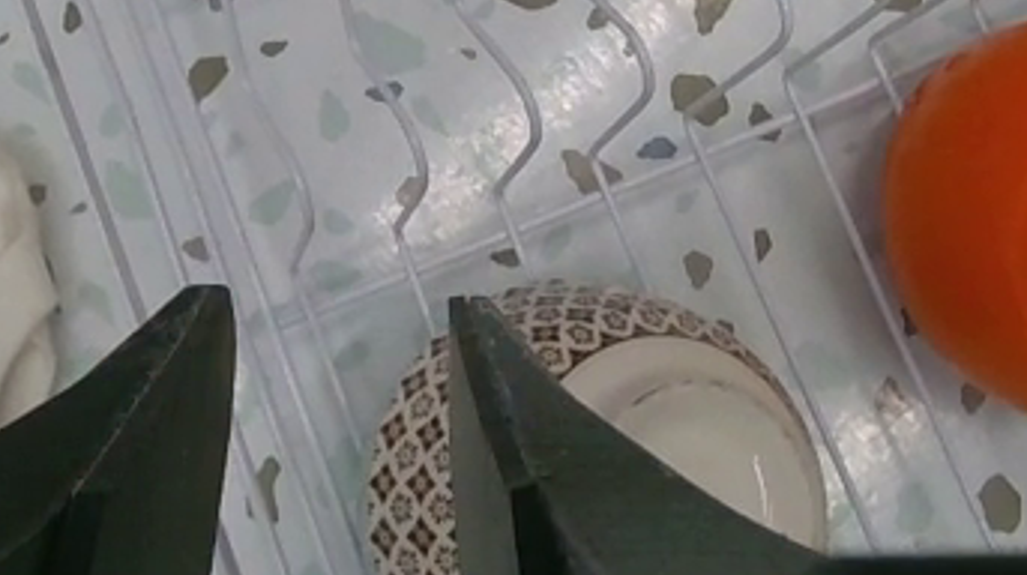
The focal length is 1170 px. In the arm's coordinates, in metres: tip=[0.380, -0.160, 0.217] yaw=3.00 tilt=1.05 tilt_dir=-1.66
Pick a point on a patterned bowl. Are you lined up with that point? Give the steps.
Patterned bowl: at (672, 378)
Going straight down, the gripper lands at: (416, 351)
Offset right in the image ≈ 0.061 m
Offset up in the image ≈ -0.008 m
Image right, in the arm's axes = (cos(yaw), sin(yaw)) = (cos(3.00), sin(3.00)) = (-0.990, 0.141)
Image up, in the arm's axes = (-sin(yaw), cos(yaw)) = (-0.141, -0.990)
Move = offset right × image right + offset up × image up = 0.061 × (-0.990, 0.141) + (-0.008) × (-0.141, -0.990) = (-0.059, 0.017) m
Target = tip + move = (0.380, -0.160) + (-0.059, 0.017) = (0.321, -0.143) m
Length of the move = √((-0.059)² + 0.017²) = 0.061 m
Lined up (within 0.02 m)? 0.061 ≥ 0.02, so no
